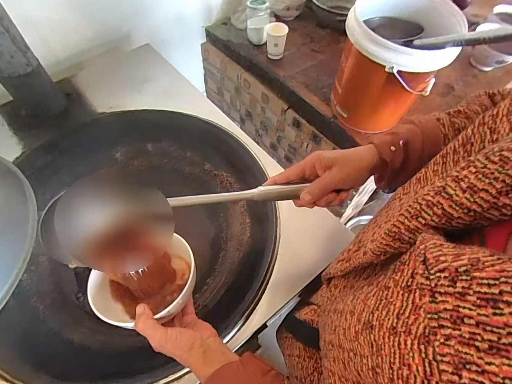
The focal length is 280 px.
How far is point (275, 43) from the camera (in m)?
0.913
